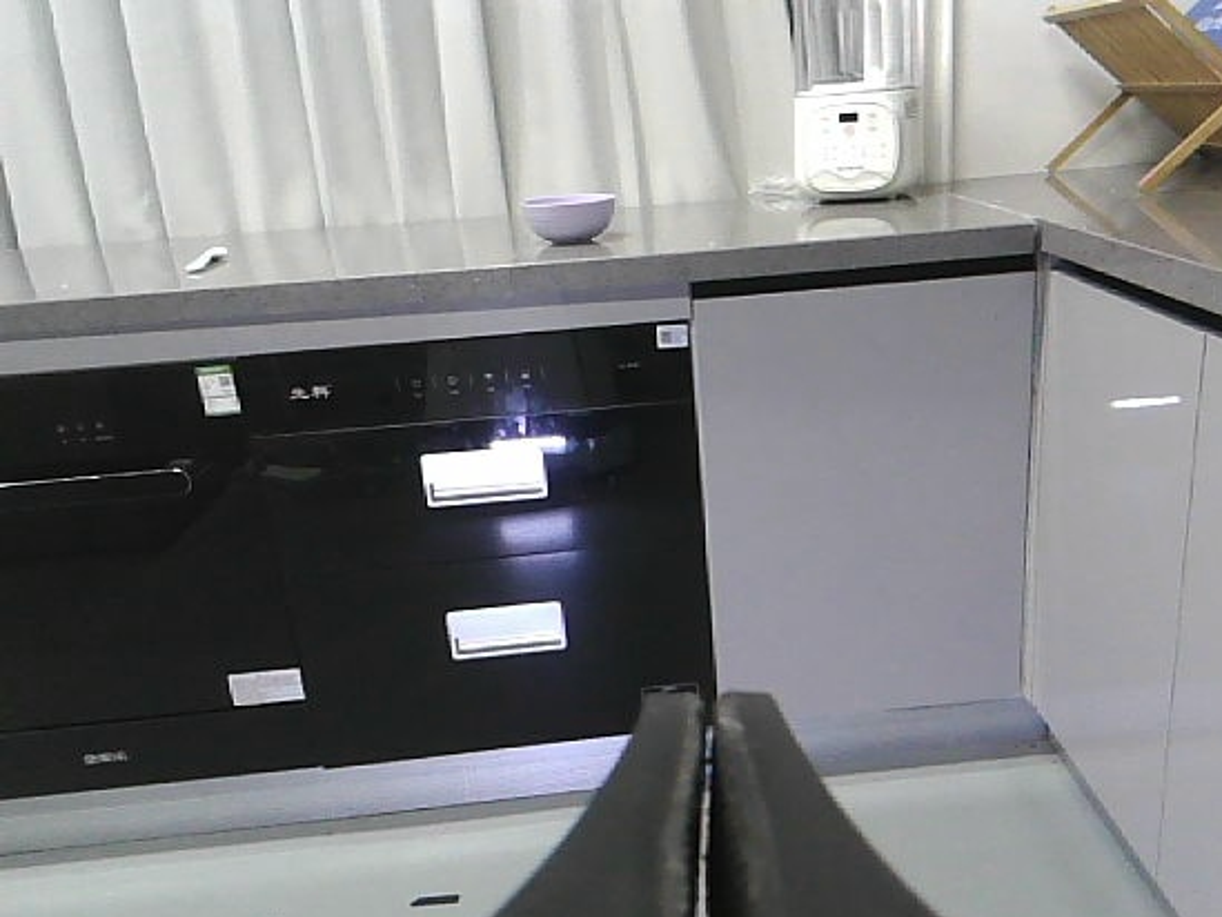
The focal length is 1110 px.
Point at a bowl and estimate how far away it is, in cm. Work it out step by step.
Position in the image: (573, 214)
Edges: (526, 219), (611, 219)
Size in pixels = 611 − 526 = 85 px
Physical size ≈ 11.5 cm
Depth = focal length × physical size ÷ size in pixels = 1110 × 11.5 ÷ 85 = 150.2 cm
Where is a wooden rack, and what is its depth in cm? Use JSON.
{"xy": [1191, 79], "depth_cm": 160.8}
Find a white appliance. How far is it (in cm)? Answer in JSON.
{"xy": [858, 139], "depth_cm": 172.8}
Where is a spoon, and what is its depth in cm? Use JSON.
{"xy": [205, 259], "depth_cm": 159.0}
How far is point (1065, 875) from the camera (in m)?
1.473
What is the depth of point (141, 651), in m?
1.557
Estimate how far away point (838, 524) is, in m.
1.572
